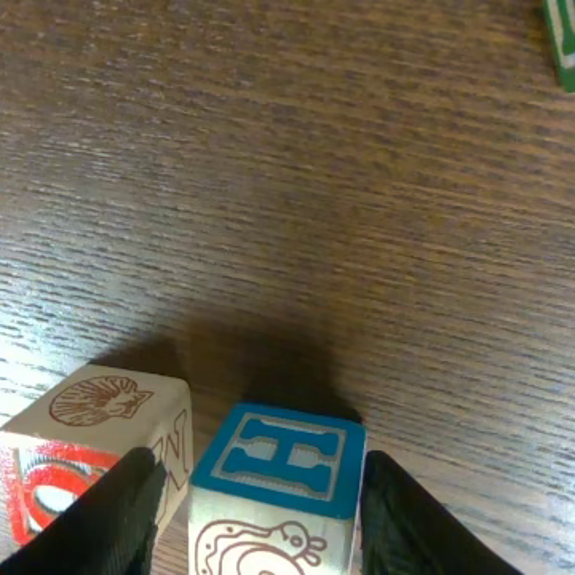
What is the distance that the fingertips are from the blue-topped block in cm? Answer in JSON.
Answer: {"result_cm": 0.8}
